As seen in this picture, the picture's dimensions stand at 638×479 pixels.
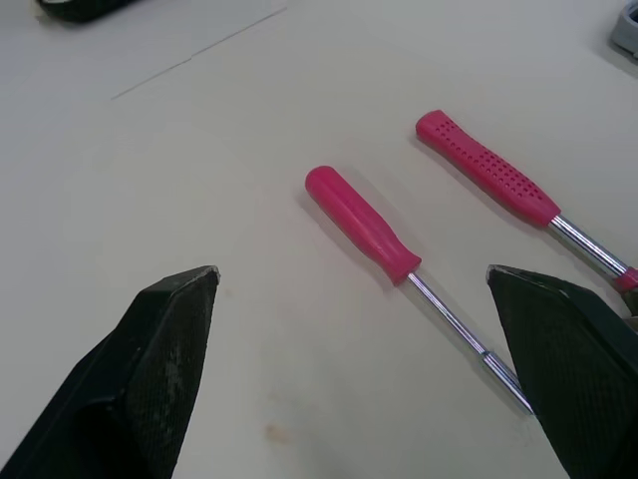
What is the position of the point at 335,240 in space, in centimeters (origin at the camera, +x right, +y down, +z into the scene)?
(0.9, 0.1, 23.1)

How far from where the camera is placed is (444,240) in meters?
0.23

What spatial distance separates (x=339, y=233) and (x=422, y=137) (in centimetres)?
8.8

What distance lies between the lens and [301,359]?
200mm

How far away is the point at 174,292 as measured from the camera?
7.4 cm

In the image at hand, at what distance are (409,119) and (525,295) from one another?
208 millimetres

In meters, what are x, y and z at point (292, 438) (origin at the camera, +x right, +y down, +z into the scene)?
(-0.012, 0.092, 0.181)

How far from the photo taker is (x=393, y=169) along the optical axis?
0.25 m

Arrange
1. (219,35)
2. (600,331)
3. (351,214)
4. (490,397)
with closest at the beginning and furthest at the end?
(600,331)
(490,397)
(351,214)
(219,35)

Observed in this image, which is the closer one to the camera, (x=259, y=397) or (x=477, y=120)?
(x=259, y=397)

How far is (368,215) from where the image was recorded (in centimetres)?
22.0

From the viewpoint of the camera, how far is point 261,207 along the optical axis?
24.4cm

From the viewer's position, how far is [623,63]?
27.6 centimetres

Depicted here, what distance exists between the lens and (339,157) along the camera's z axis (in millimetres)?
258

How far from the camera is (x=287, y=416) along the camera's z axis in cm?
18.6

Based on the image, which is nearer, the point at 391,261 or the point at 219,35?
the point at 391,261

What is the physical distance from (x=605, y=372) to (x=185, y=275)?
78mm

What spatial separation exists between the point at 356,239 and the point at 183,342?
155 millimetres

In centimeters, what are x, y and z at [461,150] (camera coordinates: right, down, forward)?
(8.8, -5.5, 24.3)

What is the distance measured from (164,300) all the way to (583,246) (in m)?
0.22

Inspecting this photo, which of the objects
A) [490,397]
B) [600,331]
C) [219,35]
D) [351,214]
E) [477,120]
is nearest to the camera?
[600,331]

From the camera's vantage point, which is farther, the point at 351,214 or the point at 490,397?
the point at 351,214

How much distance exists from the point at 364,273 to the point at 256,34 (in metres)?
0.23
